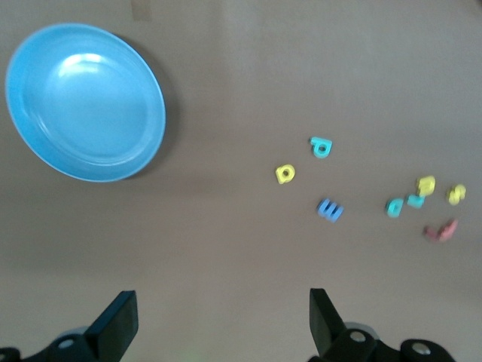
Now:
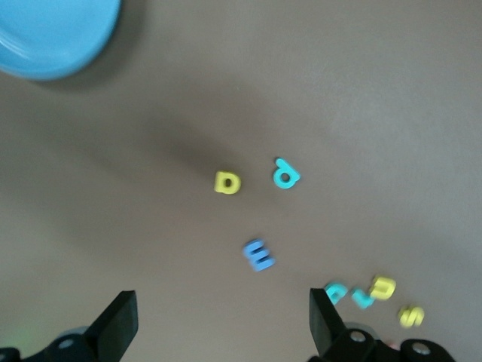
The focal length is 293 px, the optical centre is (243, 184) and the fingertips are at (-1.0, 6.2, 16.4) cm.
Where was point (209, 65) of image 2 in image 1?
[236, 104]
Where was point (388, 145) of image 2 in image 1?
[380, 88]
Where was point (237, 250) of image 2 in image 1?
[314, 214]
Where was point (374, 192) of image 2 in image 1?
[387, 124]
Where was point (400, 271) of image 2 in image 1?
[432, 167]
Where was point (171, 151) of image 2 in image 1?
[237, 173]
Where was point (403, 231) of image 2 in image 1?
[420, 139]
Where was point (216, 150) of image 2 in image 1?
[267, 156]
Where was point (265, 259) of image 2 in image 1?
[336, 209]
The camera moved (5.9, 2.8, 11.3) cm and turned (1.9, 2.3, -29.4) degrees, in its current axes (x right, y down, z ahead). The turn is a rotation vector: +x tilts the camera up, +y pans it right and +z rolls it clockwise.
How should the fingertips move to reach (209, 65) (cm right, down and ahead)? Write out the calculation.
Match in image 1: (236, 104)
Lens distortion: small
Without the rotation = (236, 104) rotated by (-1.9, -2.3, 29.4) degrees = (262, 118)
Parallax in x = 262 - 209 = 53 px
Pixels from centre = 262 - 243 = 19 px
Depth = (focal length · move right - pixels from centre · move ahead) / parallax = (293 · 5.9 - 19 · 11.3) / 53 = (1728.7 - 214.7) / 53 = 1514 / 53 = 28.6 cm
Right of the camera = (x - centre x) · depth / focal length = (209 - 243) · 28.6 / 293 = -3.3 cm
Down from the camera = (y - centre y) · depth / focal length = (65 - 184) · 28.6 / 293 = -11.6 cm
From the fingertips = (right, down, depth) - fingertips = (-3.3, -11.6, 28.6) - (-1.0, 6.2, 16.4) = (-2.3, -17.8, 12.2) cm
Between the fingers? no
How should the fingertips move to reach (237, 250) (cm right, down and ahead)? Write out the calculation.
Match in image 1: (314, 214)
Lens distortion: small
Without the rotation = (314, 214) rotated by (-1.9, -2.3, 29.4) degrees = (276, 251)
Parallax in x = 276 - 237 = 39 px
Pixels from centre = 276 - 243 = 33 px
Depth = (focal length · move right - pixels from centre · move ahead) / parallax = (293 · 5.9 - 33 · 11.3) / 39 = (1728.7 - 372.9) / 39 = 1355.8 / 39 = 34.8 cm
Right of the camera = (x - centre x) · depth / focal length = (237 - 243) · 34.8 / 293 = -0.7 cm
Down from the camera = (y - centre y) · depth / focal length = (250 - 184) · 34.8 / 293 = 7.8 cm
From the fingertips = (right, down, depth) - fingertips = (-0.7, 7.8, 34.8) - (-1.0, 6.2, 16.4) = (0.3, 1.6, 18.4) cm
Between the fingers? no
